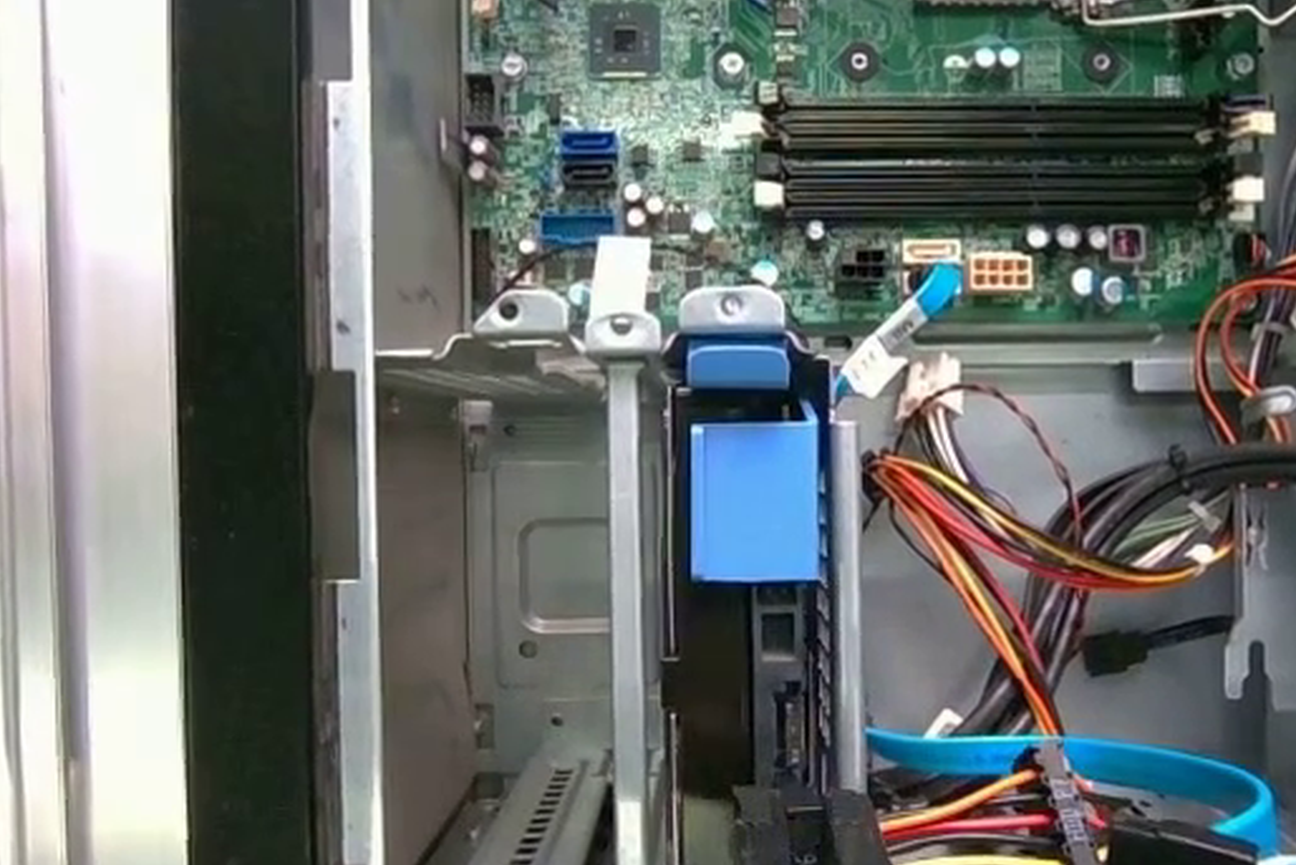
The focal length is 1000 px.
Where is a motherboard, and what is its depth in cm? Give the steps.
Position in the image: (800, 59)
Opposite edges: (467, 80), (1259, 80)
Size in pixels = 1259 − 467 = 792 px
Actual size ≈ 24.3 cm
Depth = focal length × actual size ÷ size in pixels = 1000 × 24.3 ÷ 792 = 30.7 cm
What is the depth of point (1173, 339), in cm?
31.6
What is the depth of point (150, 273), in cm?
31.7
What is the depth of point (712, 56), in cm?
30.3
